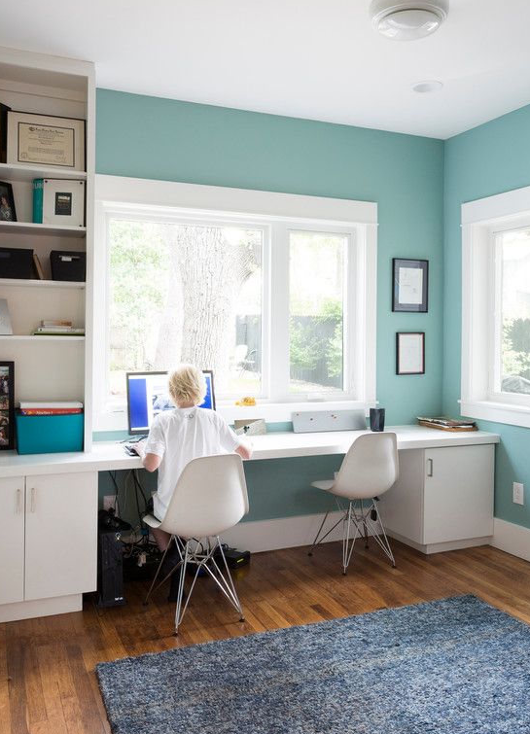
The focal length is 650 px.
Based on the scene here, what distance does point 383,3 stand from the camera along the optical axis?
2.29 metres

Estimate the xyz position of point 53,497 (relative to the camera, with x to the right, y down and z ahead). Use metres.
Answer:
(-0.99, 0.61, 3.09)

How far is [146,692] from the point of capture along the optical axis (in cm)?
250

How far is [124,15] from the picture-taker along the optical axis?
2760 millimetres

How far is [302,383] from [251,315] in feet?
1.90

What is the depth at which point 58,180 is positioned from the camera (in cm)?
330

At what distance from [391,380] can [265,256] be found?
123 centimetres

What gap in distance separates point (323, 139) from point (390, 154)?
0.54m

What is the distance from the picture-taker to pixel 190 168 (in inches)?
151

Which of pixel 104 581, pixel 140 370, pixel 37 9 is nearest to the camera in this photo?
pixel 37 9

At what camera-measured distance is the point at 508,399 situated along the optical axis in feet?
14.1

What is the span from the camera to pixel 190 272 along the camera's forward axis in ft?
13.1

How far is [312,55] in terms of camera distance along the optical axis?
3.17 m

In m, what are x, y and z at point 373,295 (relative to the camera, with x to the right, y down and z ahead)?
(0.74, -0.49, 4.42)

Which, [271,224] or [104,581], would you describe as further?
[271,224]

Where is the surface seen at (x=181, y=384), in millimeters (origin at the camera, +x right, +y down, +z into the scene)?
(-406, 82, 3166)

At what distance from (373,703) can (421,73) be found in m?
2.97

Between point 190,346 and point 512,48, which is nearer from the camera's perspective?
point 512,48

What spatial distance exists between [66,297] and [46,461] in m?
0.91

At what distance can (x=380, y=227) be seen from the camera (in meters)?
4.44

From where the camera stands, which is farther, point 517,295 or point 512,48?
point 517,295

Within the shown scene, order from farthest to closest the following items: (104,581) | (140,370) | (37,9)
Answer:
(140,370) → (104,581) → (37,9)

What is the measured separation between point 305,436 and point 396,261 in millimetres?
1396
